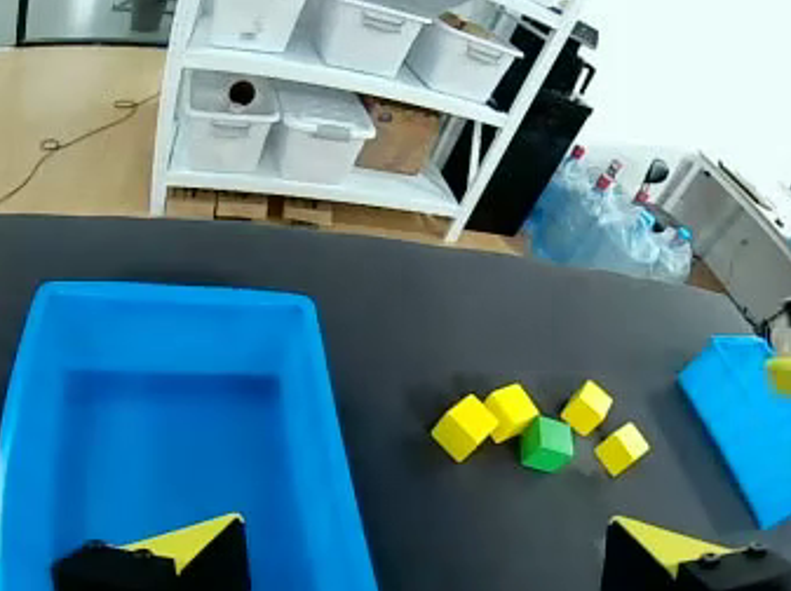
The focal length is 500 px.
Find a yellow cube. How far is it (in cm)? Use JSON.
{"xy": [465, 425], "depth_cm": 33.1}
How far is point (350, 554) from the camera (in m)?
0.201
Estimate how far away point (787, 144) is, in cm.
244.0
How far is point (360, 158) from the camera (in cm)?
165.4
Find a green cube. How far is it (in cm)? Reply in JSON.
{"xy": [545, 439], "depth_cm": 35.4}
